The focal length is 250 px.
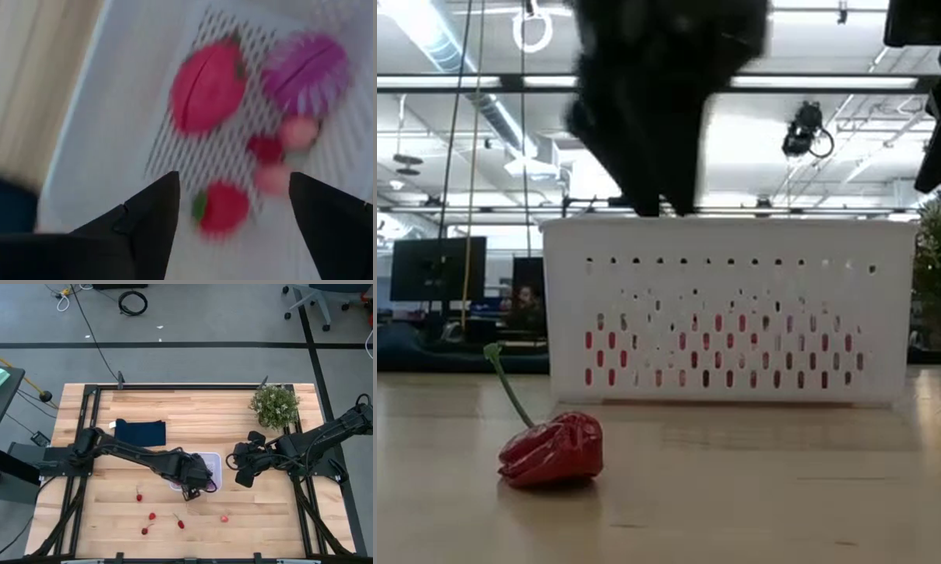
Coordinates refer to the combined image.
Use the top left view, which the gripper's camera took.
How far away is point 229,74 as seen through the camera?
16.6cm

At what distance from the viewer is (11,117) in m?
0.260

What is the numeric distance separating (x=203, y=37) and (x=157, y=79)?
0.054 meters

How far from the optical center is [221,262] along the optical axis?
225 millimetres

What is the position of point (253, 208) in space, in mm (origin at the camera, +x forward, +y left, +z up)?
(217, -60, -61)

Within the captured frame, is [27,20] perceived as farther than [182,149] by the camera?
Yes

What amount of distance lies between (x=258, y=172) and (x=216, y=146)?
42 millimetres

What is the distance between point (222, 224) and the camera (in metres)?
0.193

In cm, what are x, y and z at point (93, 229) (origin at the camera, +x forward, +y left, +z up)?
(6.3, 2.2, -2.2)

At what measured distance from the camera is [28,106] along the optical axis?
25.6cm

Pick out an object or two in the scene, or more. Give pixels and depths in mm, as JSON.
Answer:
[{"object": "purple ribbed ball", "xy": [308, 70], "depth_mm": 157}]

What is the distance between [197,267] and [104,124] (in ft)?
0.499

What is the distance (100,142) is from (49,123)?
0.317ft

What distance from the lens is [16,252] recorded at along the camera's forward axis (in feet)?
0.124

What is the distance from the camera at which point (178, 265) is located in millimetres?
233

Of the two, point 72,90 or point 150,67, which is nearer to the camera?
point 150,67

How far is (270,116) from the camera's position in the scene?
0.209 metres

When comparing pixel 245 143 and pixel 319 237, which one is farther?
pixel 245 143
